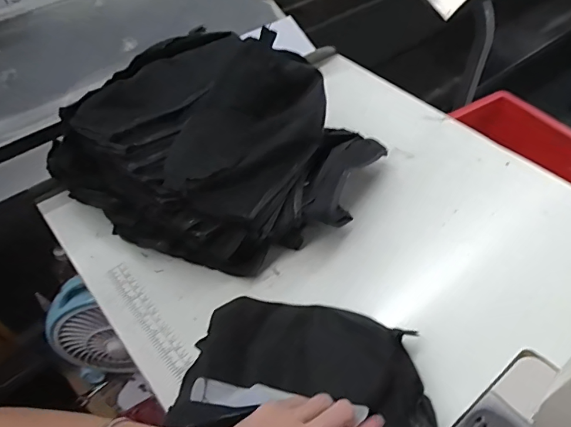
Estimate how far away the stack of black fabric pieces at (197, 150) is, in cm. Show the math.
Opposite edges: (114, 233), (314, 65)
True span ≈ 30.3 cm
Span in the image = √((314 − 114)² + (233 − 65)²) = 261 px
Focal length ≈ 460 px
Depth = focal length × true span ÷ span in the image = 460 × 30.3 ÷ 261 = 53.4 cm
